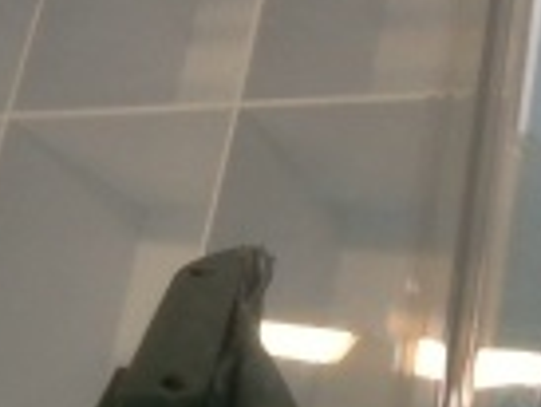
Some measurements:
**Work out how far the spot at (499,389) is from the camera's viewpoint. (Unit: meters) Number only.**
0.092

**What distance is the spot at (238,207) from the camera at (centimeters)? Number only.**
16.4

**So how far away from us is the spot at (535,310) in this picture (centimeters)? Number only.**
9.5

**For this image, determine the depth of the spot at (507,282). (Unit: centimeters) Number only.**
9.8

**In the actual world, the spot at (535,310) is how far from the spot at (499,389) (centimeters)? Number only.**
1.0

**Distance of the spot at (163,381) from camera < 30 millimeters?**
nope

